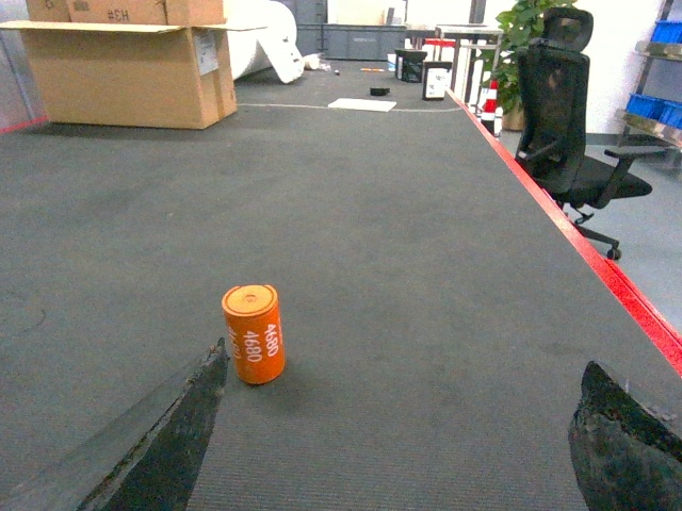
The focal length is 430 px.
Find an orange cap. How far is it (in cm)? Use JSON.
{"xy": [254, 333], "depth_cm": 34.9}
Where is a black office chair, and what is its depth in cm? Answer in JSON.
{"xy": [565, 128], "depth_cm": 180.7}
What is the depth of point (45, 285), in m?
0.510
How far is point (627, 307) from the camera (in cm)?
49.7
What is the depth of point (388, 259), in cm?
58.1
